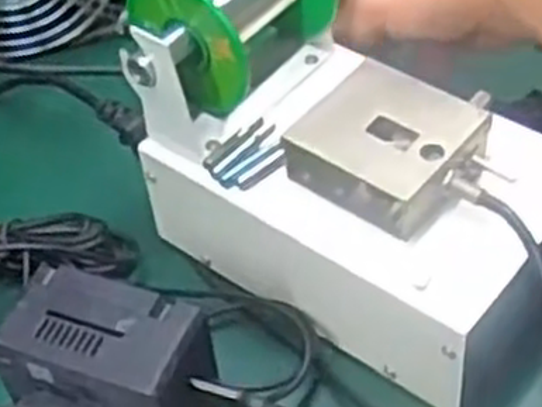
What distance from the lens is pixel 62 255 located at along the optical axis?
0.49 meters

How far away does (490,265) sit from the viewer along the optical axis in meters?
0.41

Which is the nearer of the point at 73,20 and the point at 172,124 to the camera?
the point at 172,124

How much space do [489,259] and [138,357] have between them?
0.477ft

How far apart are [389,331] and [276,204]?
0.07 m

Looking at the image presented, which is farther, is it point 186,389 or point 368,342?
point 368,342

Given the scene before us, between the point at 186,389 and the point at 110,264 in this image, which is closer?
the point at 186,389

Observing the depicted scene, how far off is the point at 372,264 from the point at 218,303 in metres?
0.10

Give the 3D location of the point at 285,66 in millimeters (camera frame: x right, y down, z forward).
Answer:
(7, -67, 500)

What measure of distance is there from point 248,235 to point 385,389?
9.3cm

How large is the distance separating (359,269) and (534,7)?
143 millimetres

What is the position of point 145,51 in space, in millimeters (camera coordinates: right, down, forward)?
(-54, -66, 441)

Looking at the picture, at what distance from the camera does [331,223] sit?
434 millimetres

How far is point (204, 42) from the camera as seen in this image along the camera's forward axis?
449 millimetres

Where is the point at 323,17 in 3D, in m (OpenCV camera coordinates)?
(0.025, -0.090, 0.490)

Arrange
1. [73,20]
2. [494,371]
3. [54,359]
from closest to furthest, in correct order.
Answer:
1. [54,359]
2. [494,371]
3. [73,20]

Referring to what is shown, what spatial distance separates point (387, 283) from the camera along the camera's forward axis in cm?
40.9

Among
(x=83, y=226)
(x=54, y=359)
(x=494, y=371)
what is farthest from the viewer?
(x=83, y=226)

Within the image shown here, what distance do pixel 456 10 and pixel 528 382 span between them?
0.17m

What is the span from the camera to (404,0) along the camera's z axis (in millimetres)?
484

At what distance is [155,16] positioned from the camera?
0.46 metres

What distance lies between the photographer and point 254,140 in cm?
46.7

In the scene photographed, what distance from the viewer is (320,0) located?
0.49m
